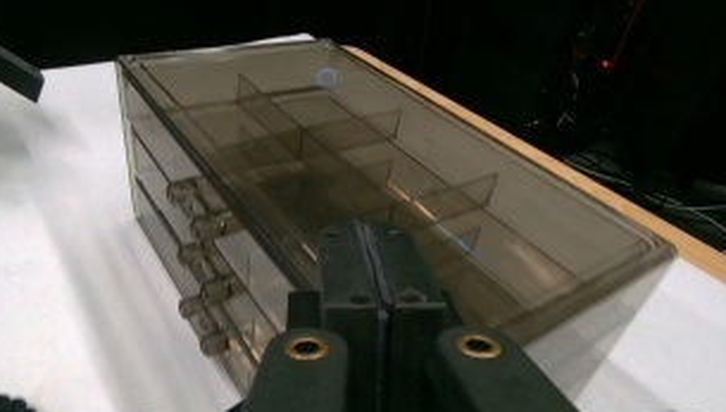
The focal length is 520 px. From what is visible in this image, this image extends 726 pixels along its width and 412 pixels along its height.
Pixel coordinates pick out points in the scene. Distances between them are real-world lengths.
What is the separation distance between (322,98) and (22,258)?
20.3 centimetres

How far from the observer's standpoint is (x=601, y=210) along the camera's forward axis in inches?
8.54

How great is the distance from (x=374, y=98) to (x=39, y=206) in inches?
8.70

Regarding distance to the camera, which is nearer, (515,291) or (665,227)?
(515,291)

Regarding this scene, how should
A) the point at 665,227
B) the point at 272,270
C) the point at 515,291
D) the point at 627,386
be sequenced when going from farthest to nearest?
the point at 665,227 > the point at 627,386 > the point at 515,291 > the point at 272,270

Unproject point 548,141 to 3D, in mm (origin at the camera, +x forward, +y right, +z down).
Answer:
(2019, 691, -240)

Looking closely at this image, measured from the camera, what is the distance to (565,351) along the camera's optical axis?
18.1cm

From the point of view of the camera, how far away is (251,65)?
30.2 centimetres

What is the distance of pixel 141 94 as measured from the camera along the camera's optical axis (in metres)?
0.234

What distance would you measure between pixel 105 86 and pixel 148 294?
0.270m

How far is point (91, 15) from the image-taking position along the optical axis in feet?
2.929

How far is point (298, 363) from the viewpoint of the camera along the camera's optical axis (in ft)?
0.212

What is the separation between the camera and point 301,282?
14.6cm

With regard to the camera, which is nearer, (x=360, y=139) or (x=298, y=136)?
(x=298, y=136)

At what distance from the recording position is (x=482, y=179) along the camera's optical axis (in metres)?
0.245

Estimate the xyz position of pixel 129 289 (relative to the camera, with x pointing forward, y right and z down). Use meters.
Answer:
(0.268, -0.126, 0.045)

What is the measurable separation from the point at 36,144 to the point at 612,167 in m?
2.048

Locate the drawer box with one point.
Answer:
[351, 165]
